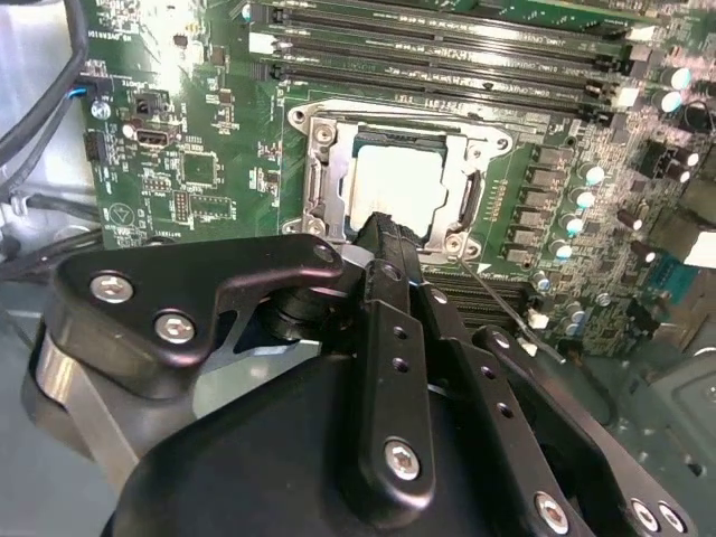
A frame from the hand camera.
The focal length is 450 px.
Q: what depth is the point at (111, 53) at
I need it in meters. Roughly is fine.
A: 0.18 m
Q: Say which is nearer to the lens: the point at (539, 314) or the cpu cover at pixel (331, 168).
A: the cpu cover at pixel (331, 168)
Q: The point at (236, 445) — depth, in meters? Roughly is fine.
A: 0.06 m
